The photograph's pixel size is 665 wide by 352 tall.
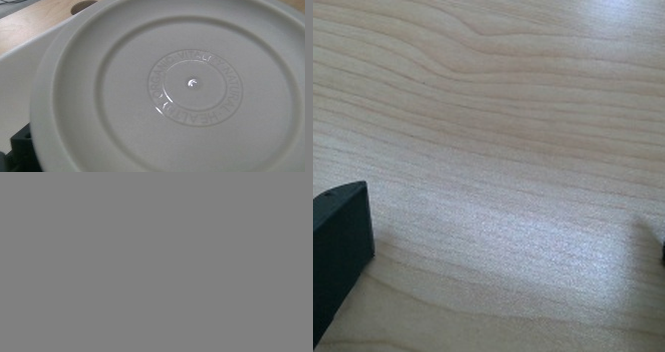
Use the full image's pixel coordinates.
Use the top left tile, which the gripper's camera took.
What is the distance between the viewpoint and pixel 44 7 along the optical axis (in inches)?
14.06

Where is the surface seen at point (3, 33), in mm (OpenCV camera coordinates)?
(-212, -75, 319)

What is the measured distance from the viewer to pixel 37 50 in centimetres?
15.3

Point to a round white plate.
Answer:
(200, 93)

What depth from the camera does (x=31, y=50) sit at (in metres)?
0.151

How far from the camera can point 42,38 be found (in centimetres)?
15.3

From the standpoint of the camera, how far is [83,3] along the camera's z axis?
1.175ft

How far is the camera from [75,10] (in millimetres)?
345

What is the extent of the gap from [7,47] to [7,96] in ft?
0.605

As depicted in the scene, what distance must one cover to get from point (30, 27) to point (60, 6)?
0.061m

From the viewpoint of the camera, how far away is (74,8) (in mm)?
350

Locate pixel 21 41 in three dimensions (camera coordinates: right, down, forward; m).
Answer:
(-0.179, -0.061, 0.305)

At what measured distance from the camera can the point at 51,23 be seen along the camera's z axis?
327 millimetres
